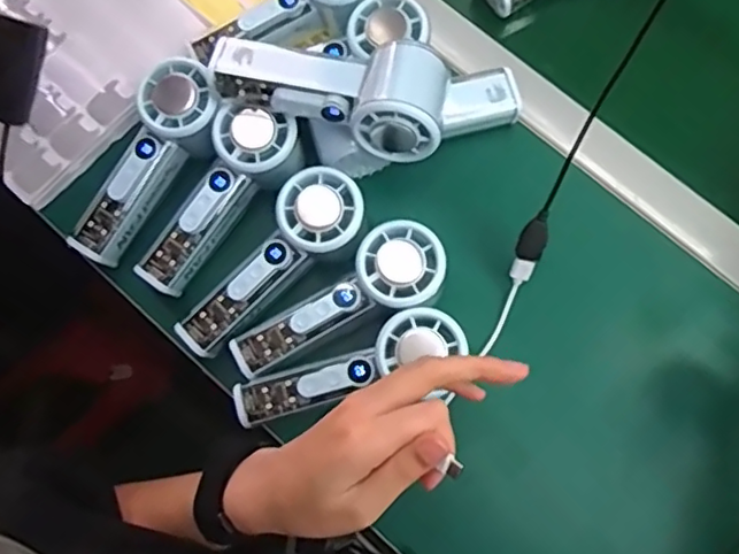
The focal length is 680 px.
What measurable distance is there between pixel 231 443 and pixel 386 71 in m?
0.250

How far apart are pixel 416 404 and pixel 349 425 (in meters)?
0.034

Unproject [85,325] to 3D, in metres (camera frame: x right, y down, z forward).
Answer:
(-0.434, 0.075, 1.045)

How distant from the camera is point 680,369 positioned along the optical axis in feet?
1.597

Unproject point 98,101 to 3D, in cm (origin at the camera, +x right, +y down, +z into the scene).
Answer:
(-20.8, -13.4, 52.2)

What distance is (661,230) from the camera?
490mm

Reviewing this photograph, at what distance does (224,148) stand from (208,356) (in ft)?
0.467

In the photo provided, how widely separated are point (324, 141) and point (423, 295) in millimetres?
132

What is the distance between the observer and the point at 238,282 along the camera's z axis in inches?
17.88

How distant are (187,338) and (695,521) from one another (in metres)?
0.366

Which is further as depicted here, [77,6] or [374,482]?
[77,6]

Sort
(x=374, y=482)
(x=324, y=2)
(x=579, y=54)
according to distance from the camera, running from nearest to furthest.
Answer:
(x=374, y=482), (x=324, y=2), (x=579, y=54)

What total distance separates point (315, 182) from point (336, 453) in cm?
19.3

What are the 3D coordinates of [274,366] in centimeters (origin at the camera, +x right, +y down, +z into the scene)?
(-6.3, 5.9, 45.3)

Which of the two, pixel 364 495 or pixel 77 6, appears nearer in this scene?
pixel 364 495

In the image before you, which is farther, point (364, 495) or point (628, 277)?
point (628, 277)

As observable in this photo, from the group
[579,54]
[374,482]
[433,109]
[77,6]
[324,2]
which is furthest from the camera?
[579,54]

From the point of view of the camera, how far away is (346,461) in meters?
0.326

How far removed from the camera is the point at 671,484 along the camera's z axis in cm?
47.3

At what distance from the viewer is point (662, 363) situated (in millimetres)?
494

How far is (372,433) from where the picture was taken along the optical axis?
32.3cm

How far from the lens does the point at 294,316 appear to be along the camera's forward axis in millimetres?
446

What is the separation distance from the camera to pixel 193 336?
0.457 metres
